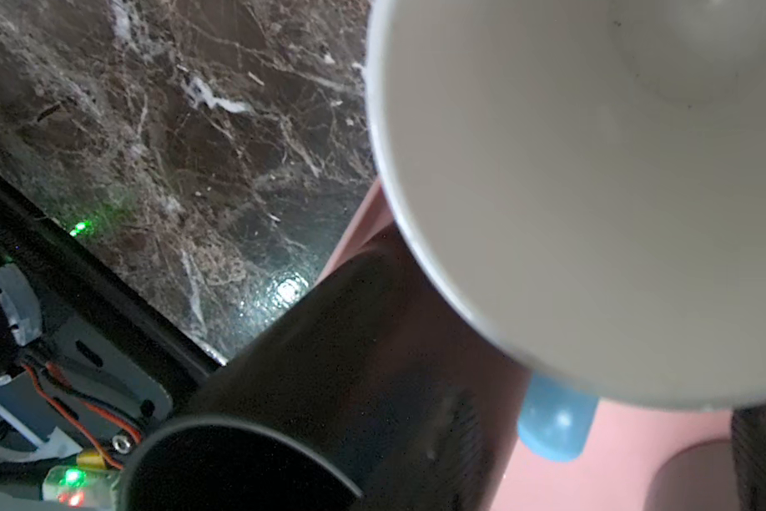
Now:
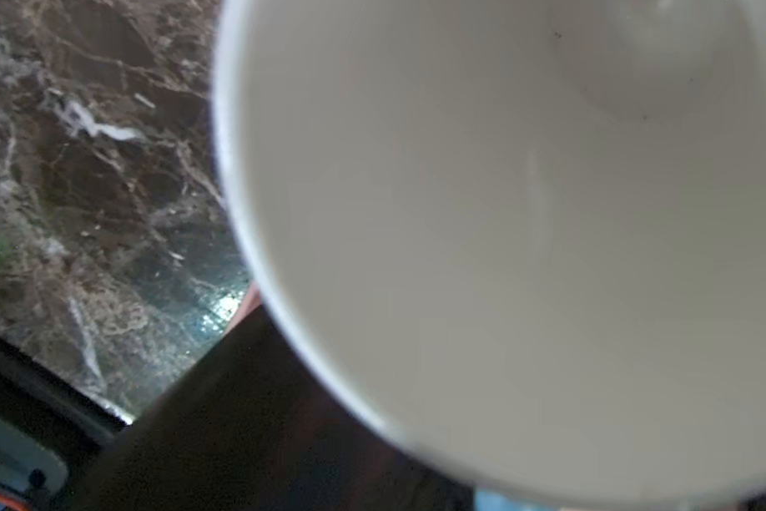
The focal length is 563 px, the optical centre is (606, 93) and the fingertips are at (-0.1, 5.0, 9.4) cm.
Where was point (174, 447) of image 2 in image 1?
[300, 345]
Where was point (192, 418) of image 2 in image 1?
[317, 321]
